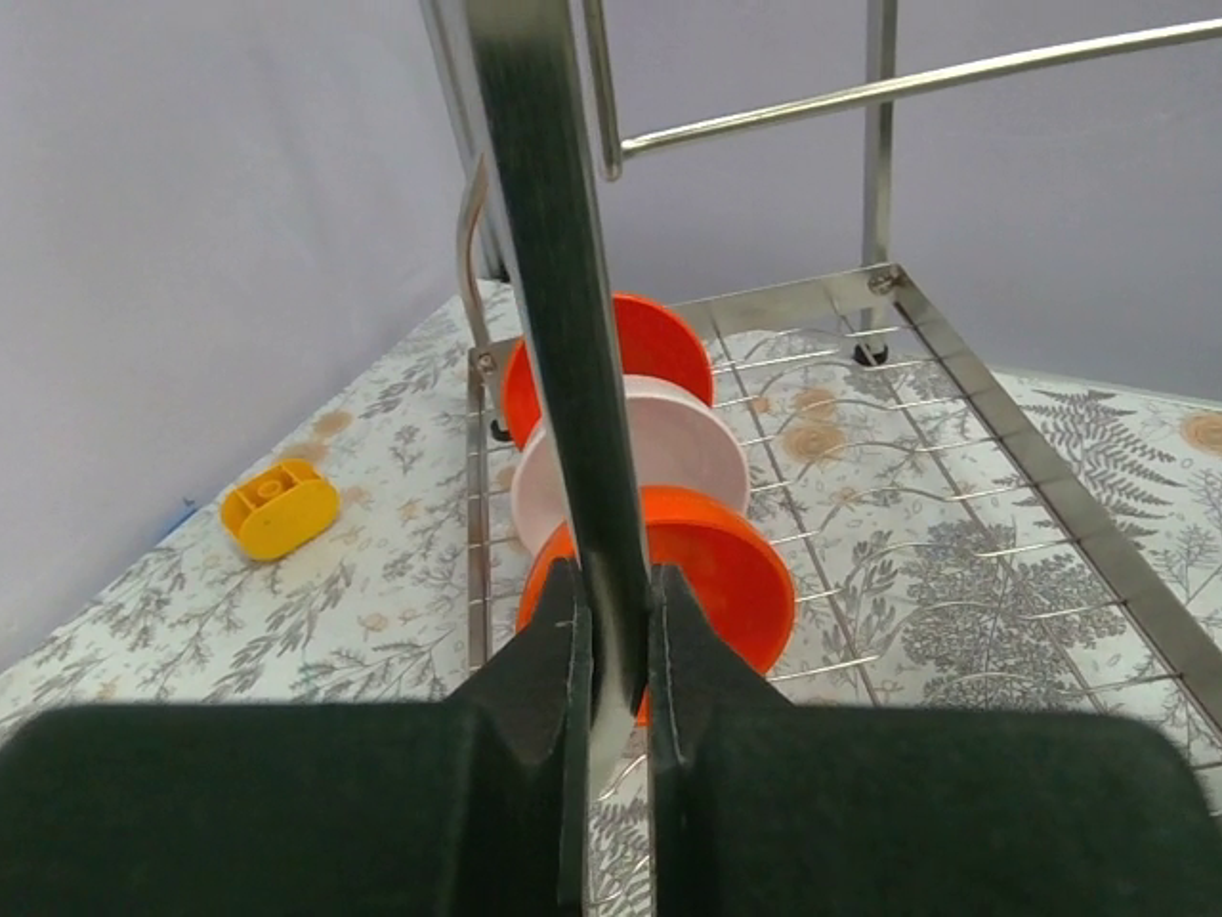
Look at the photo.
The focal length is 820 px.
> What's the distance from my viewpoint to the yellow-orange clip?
48.9 cm
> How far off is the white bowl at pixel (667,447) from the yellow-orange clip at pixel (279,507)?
26.4 cm
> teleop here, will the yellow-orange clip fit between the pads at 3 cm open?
Nope
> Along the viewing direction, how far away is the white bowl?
35.8 cm
